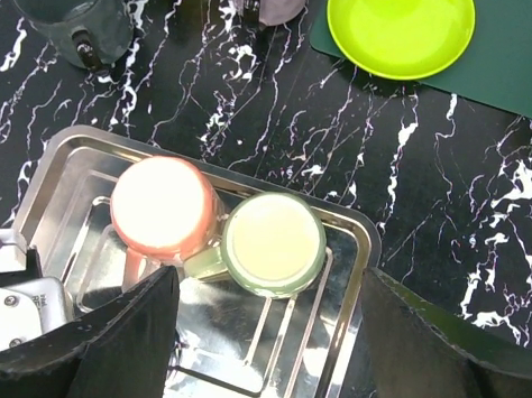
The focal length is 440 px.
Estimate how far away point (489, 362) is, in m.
0.071
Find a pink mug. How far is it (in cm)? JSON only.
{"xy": [165, 207], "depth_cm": 34.2}
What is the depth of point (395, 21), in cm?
45.8
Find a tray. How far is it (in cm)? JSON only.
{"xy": [258, 368], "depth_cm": 40.5}
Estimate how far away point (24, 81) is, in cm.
46.6
